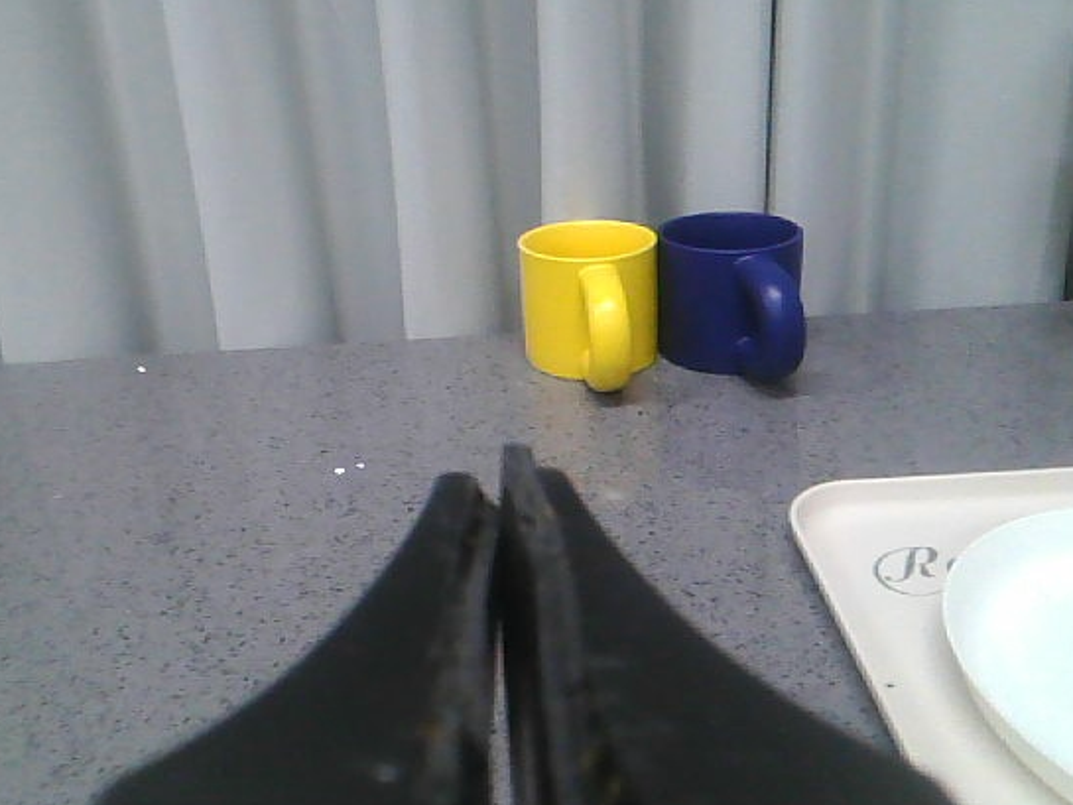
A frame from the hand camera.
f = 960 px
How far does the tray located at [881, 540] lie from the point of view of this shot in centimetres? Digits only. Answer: 42.8
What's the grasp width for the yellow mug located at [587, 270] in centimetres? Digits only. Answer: 8.4
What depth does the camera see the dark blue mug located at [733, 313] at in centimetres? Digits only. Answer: 58.6
